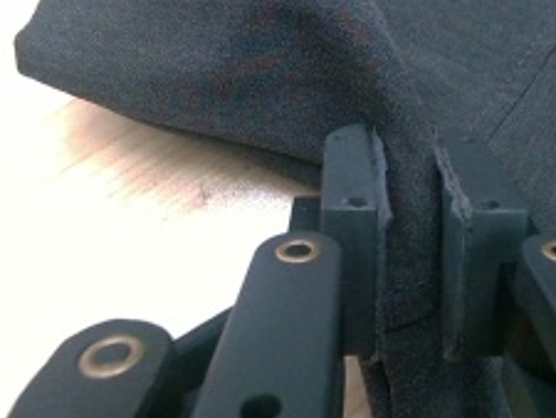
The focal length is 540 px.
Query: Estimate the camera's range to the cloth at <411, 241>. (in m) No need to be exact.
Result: 0.09
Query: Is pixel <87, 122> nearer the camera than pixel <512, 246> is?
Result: no
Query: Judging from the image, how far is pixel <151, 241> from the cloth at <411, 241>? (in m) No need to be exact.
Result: 0.06
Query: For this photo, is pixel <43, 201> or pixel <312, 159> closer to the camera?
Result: pixel <312, 159>
